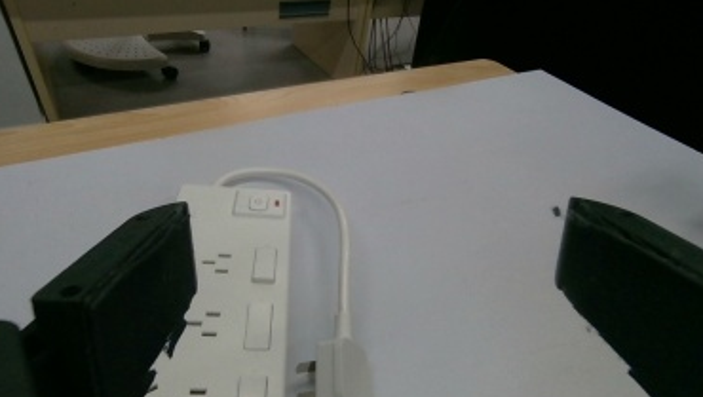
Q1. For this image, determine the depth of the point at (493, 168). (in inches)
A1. 17.5 inches from the camera.

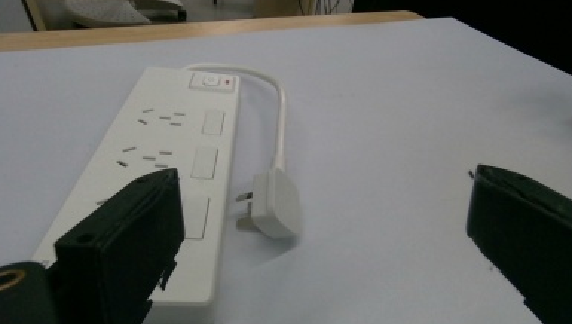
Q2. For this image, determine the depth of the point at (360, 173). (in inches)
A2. 10.4 inches from the camera.

